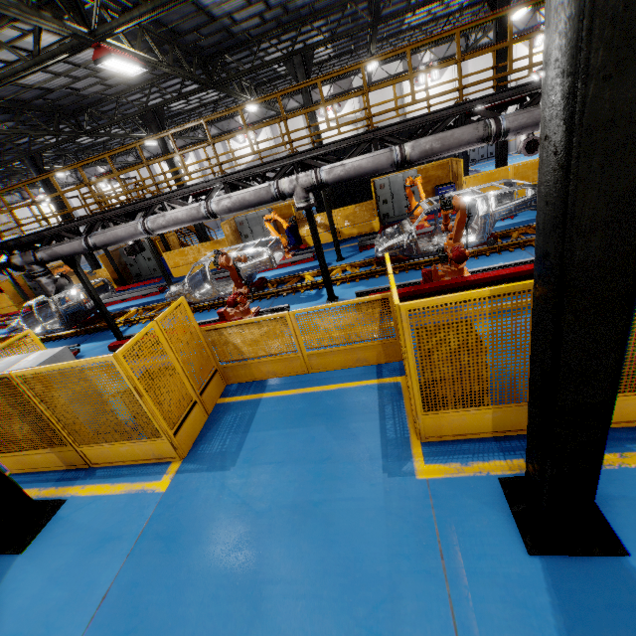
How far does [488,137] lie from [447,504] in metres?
7.20

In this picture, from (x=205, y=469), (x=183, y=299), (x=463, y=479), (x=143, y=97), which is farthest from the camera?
(x=143, y=97)

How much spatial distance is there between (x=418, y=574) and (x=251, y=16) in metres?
16.9

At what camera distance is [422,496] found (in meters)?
3.93

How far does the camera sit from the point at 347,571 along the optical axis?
3436 millimetres

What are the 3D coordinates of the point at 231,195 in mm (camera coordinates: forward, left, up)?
(8234, 2252, 3178)

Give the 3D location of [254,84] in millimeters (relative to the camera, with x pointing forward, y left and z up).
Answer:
(20984, 4164, 15378)

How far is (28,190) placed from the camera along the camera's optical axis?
9383mm

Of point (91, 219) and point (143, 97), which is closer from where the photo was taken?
point (91, 219)

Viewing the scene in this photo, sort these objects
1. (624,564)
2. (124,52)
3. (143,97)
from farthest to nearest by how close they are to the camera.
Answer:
(143,97)
(124,52)
(624,564)

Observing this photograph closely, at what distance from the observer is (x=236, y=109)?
25.4ft

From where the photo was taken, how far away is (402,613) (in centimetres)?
302

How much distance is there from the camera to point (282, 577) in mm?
3545

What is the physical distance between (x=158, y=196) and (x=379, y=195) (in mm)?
11031

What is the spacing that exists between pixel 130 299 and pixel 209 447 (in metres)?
13.5

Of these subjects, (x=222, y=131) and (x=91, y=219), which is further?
(x=222, y=131)

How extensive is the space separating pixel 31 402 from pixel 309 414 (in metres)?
4.69

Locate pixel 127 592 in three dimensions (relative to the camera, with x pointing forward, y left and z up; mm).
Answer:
(3834, 2294, -3313)

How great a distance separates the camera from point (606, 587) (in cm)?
282

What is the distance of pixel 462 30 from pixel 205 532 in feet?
33.3

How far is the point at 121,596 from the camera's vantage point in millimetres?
3812

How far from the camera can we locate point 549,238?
2115mm

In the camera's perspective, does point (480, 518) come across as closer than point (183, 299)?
Yes
